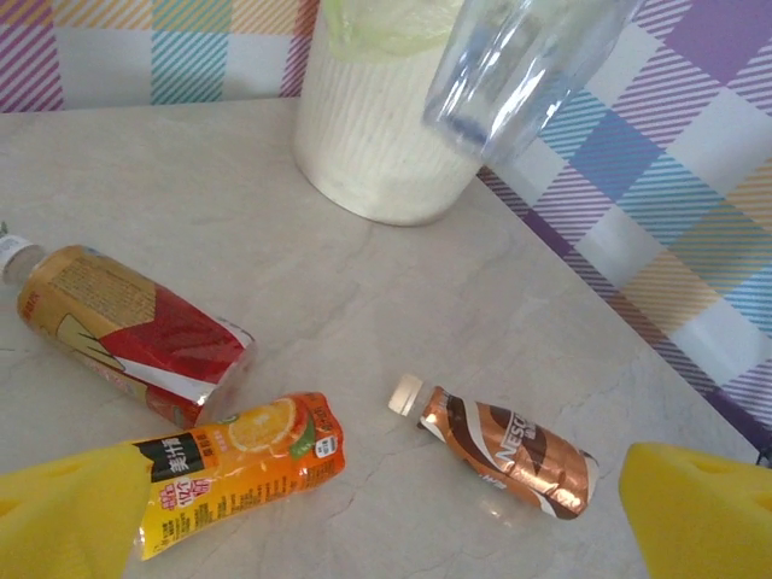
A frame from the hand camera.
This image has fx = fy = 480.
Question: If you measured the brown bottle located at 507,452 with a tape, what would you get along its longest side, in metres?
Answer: I'd put the brown bottle located at 507,452 at 0.161 meters.

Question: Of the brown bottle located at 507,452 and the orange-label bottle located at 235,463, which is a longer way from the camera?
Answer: The brown bottle is farther.

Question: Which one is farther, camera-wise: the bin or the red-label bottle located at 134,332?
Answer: That's the bin.

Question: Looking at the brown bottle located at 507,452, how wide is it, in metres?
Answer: Around 0.054 meters across.

